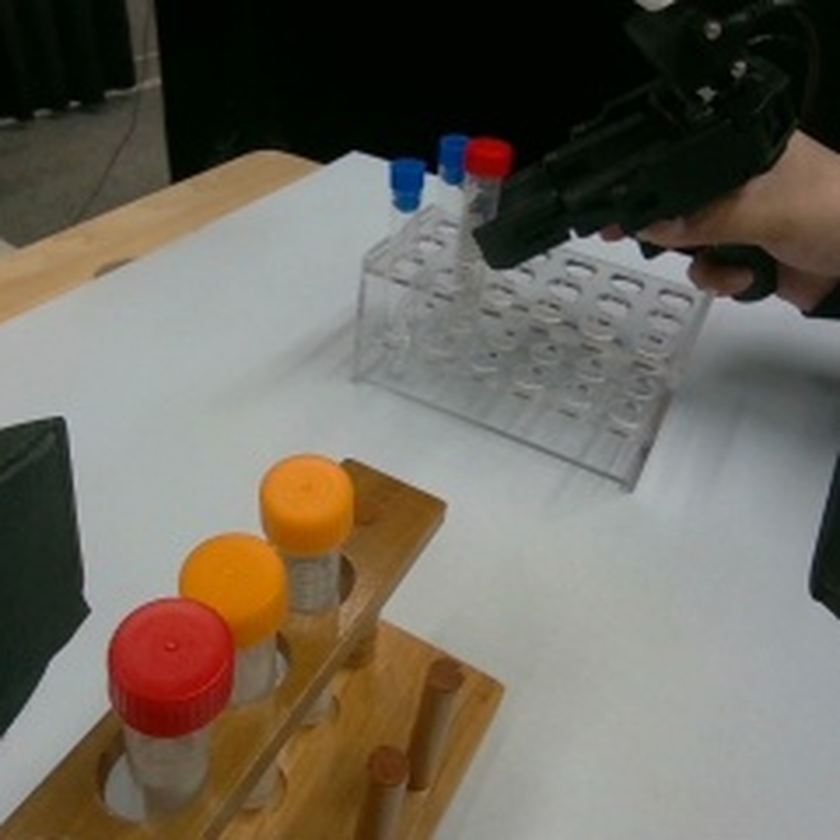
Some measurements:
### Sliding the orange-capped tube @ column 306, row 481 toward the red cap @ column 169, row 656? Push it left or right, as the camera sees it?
Left

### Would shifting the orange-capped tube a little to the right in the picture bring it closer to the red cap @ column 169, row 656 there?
No

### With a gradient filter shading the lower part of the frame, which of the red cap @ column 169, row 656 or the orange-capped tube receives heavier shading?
The red cap

